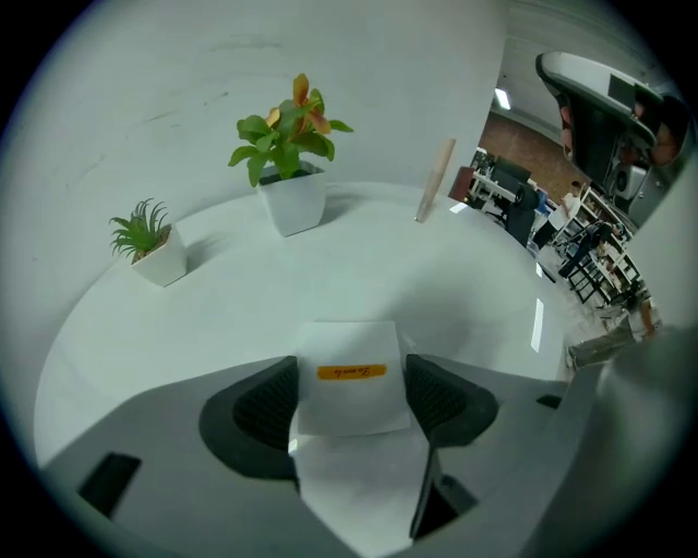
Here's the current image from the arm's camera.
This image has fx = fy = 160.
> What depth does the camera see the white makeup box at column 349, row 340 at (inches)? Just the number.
3.8
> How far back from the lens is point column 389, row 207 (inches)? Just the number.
9.8
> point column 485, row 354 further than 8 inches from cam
no
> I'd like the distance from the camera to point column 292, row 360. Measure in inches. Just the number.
3.3
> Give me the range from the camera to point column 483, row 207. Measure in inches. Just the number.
103.8
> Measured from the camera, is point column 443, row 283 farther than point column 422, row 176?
no
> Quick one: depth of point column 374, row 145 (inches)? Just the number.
15.4
